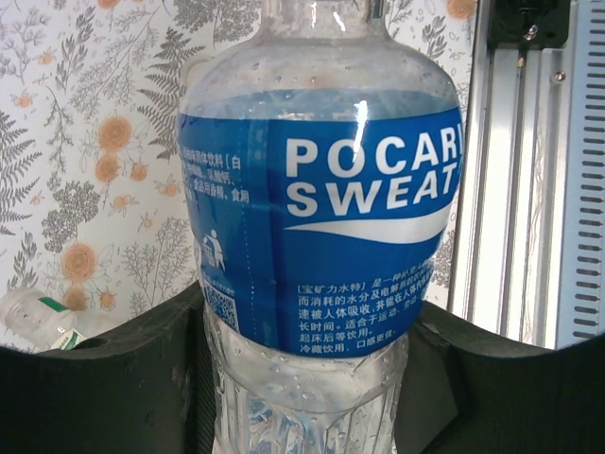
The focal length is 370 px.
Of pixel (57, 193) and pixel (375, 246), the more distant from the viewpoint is pixel (57, 193).
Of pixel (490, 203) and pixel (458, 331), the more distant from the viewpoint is pixel (490, 203).
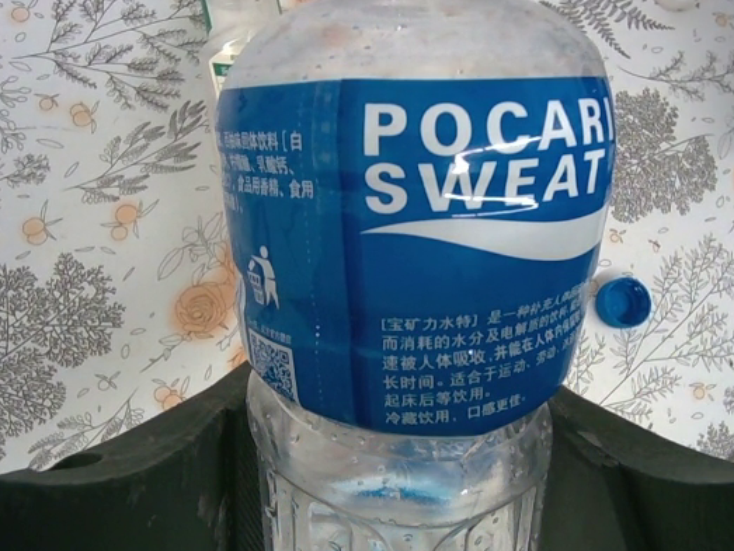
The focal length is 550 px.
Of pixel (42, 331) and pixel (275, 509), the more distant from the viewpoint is pixel (42, 331).
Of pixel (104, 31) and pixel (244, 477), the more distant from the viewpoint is pixel (104, 31).
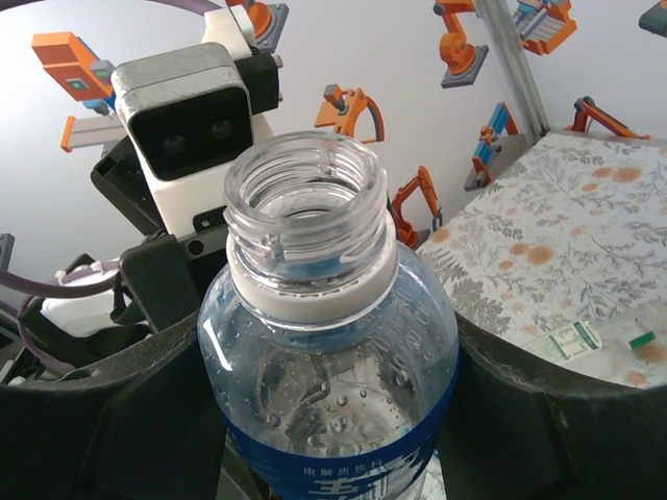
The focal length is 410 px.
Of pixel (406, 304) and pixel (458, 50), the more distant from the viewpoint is pixel (458, 50).
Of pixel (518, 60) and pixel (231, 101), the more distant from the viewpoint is pixel (518, 60).
